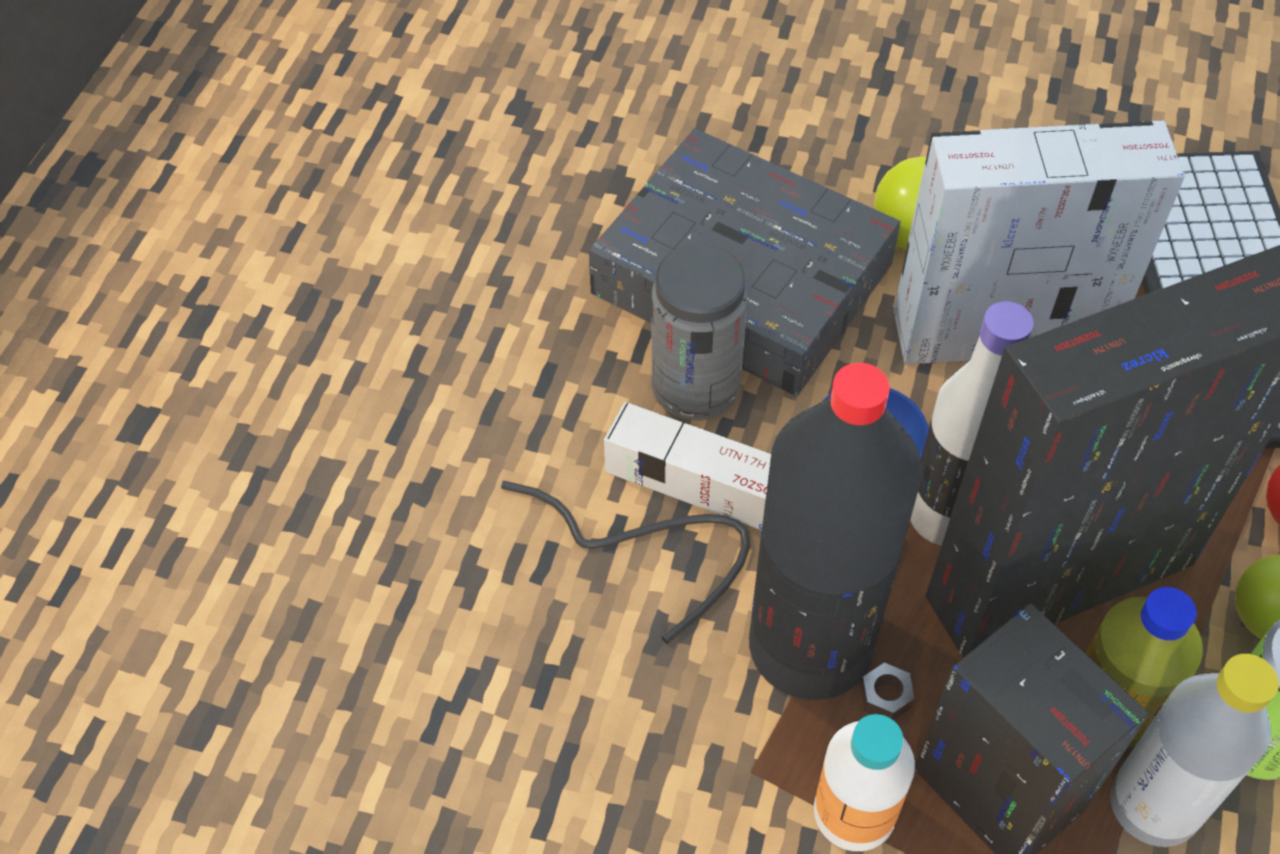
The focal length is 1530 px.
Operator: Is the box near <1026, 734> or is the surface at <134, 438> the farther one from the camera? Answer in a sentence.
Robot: The surface at <134, 438> is deeper.
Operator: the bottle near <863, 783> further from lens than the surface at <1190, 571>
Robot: Nope
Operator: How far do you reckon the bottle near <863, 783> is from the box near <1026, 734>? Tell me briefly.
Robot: 10.7 cm or so.
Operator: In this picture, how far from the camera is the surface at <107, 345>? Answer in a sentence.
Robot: Its depth is about 123.4 cm.
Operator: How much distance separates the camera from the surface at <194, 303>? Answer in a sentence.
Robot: Its depth is about 125.8 cm.
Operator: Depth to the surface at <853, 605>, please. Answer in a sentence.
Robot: It's about 94.2 cm away.
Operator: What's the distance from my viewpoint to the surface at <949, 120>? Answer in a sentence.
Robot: The camera is 137.1 cm from the surface at <949, 120>.
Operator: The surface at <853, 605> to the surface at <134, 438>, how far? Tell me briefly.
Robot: 58.5 cm or so.
